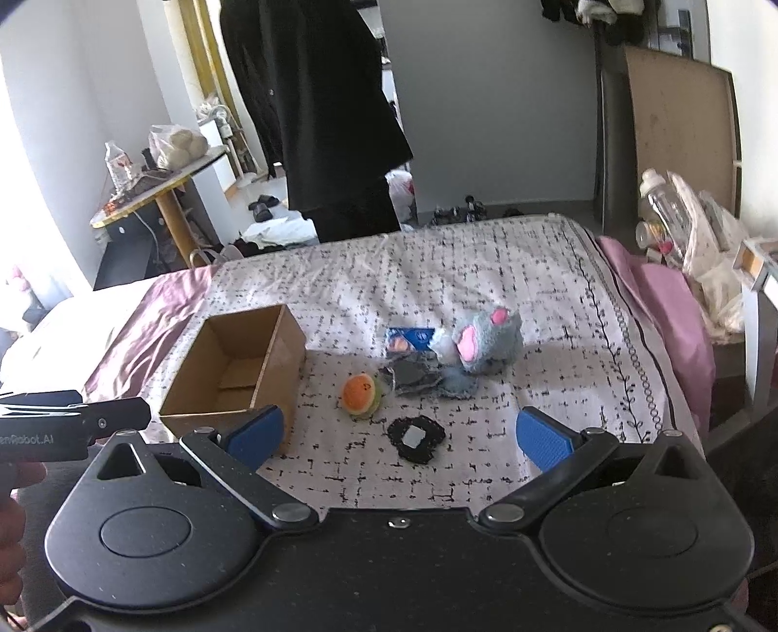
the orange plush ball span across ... 5.5 cm
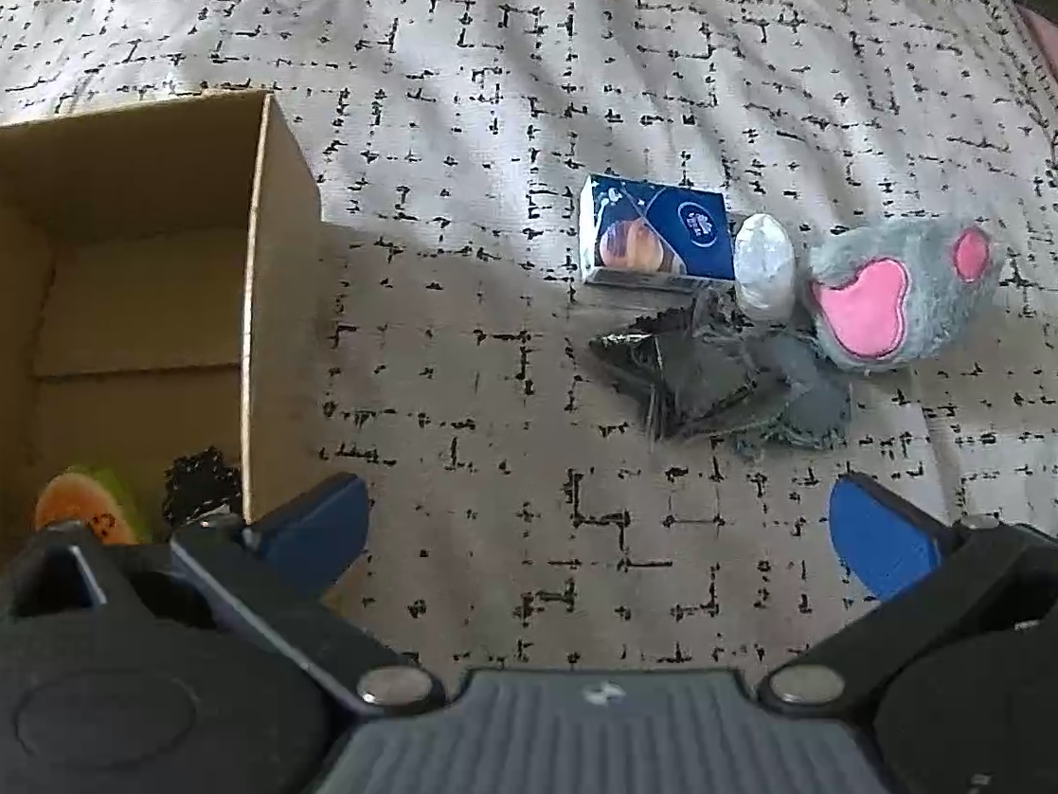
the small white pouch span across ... 3.0 cm
